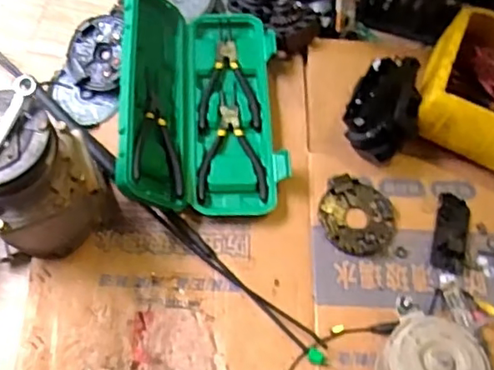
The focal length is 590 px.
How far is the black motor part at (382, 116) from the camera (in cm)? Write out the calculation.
Opposite edges: (382, 57), (382, 163)
Real span ≈ 13.2 cm
Span in pixels = 163 − 57 = 106 px
Depth = focal length × real span ÷ span in pixels = 590 × 13.2 ÷ 106 = 73.5 cm
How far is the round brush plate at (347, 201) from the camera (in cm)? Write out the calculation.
Opposite edges: (348, 174), (348, 254)
Real span ≈ 9.7 cm
Span in pixels = 254 − 174 = 80 px
Depth = focal length × real span ÷ span in pixels = 590 × 9.7 ÷ 80 = 71.5 cm
